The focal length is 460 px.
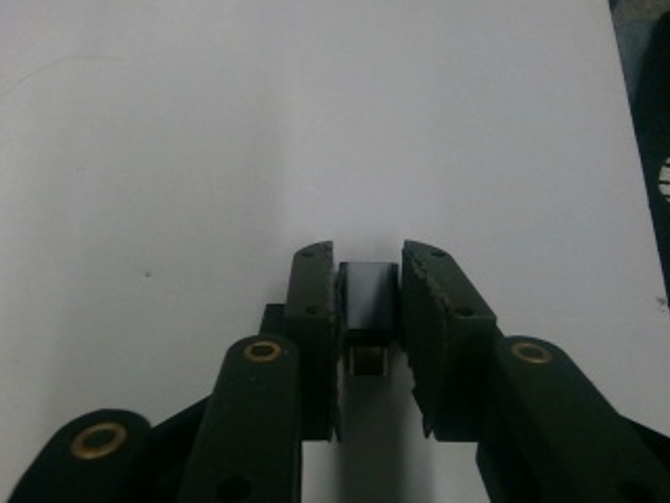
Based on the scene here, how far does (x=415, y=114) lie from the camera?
0.129 metres

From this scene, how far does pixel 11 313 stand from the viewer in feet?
0.371

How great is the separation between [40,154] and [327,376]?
0.105 metres

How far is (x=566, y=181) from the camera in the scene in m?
0.125

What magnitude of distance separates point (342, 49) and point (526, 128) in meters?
0.058

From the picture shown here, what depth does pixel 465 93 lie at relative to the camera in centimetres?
13.1

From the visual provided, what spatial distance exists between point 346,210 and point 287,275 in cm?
2.3

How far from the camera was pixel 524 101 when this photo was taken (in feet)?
0.430

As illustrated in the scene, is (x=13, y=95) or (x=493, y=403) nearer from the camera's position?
(x=493, y=403)

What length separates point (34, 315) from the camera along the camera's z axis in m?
0.113

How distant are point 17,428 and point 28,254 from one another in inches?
1.69

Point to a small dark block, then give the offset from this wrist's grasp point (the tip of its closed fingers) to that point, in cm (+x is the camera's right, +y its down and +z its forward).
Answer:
(367,300), offset (-0.1, 0.2, -2.1)

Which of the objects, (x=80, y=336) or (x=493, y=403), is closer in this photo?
(x=493, y=403)

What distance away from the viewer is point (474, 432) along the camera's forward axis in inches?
3.01

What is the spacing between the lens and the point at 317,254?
93mm

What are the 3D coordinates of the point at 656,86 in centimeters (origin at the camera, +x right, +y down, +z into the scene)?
(13.4, -6.9, 19.0)

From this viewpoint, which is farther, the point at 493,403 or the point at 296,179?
the point at 296,179

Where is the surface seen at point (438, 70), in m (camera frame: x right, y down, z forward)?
(0.030, -0.053, 0.133)
